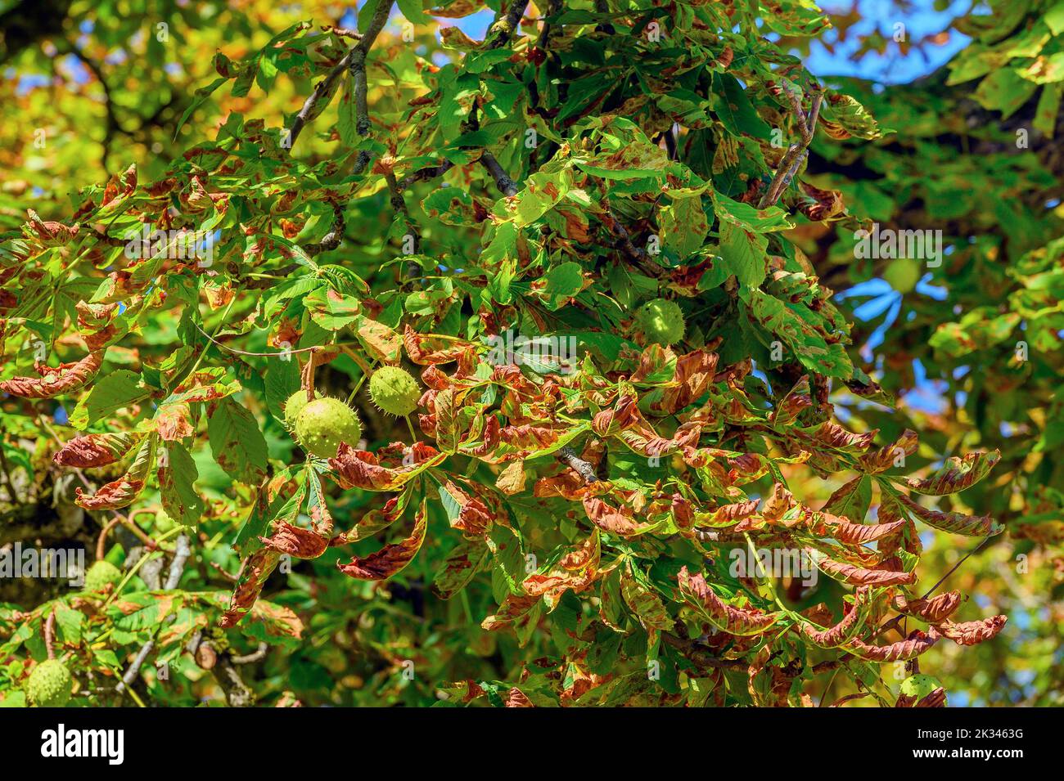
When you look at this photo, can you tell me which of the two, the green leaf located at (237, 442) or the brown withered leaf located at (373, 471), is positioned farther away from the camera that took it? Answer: green leaf
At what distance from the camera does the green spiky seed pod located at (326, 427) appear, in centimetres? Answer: 127
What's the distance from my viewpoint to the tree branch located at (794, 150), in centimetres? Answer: 135
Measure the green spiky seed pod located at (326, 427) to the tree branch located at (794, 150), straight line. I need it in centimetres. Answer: 45
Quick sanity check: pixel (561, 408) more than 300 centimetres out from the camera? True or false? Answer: False
